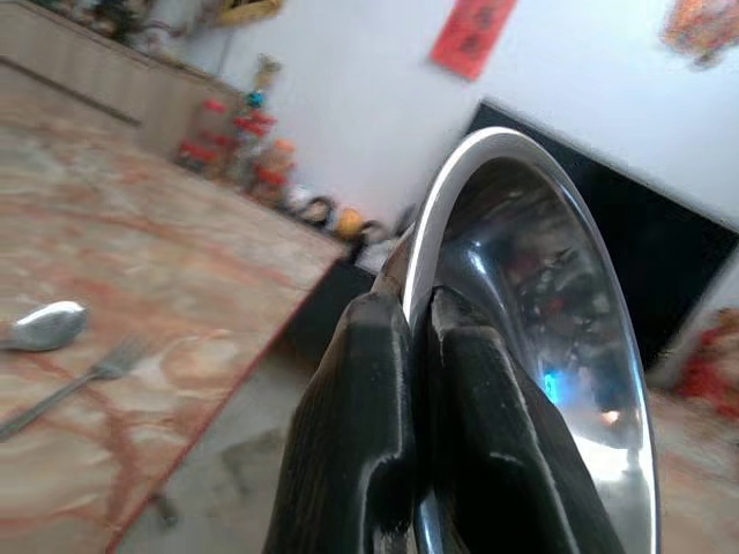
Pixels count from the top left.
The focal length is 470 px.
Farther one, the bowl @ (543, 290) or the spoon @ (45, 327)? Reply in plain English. Depth comparison of the bowl @ (543, 290) and the spoon @ (45, 327): the farther is the spoon.
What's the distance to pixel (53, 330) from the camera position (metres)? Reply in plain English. The distance from the camera to pixel (53, 330) is 0.356 metres.
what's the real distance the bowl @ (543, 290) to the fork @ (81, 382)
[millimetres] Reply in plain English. As the crow flies, the bowl @ (543, 290) to the fork @ (81, 382) is 312 millimetres.
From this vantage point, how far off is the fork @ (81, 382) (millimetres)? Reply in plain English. Relative to the camera, the fork @ (81, 382) sits at a depth of 327 millimetres.
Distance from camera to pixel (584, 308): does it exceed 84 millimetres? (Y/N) Y
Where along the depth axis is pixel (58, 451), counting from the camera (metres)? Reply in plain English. Pixel (58, 451) lies at roughly 0.270 metres from the camera.
